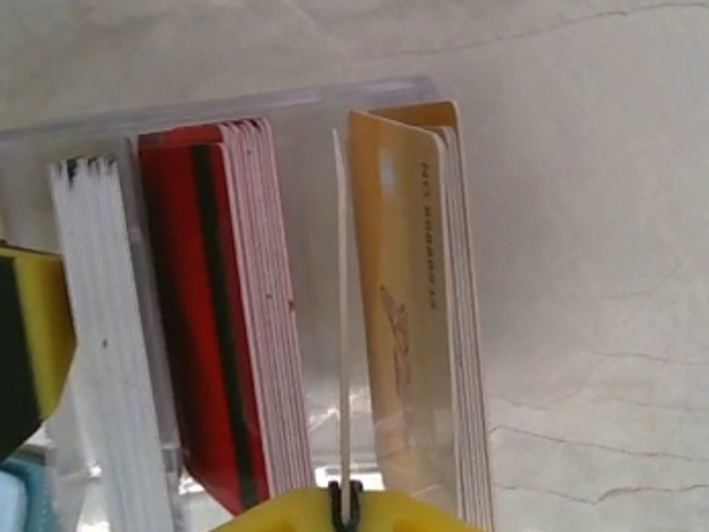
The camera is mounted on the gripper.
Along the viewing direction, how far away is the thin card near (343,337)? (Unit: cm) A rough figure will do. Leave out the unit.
20
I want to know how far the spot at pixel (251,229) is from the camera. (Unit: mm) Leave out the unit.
155
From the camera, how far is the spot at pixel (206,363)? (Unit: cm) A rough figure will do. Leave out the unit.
17
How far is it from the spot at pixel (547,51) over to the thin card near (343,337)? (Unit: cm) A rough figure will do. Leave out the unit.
9
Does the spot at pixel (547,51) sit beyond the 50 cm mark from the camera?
No
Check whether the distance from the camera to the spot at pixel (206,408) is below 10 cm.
No
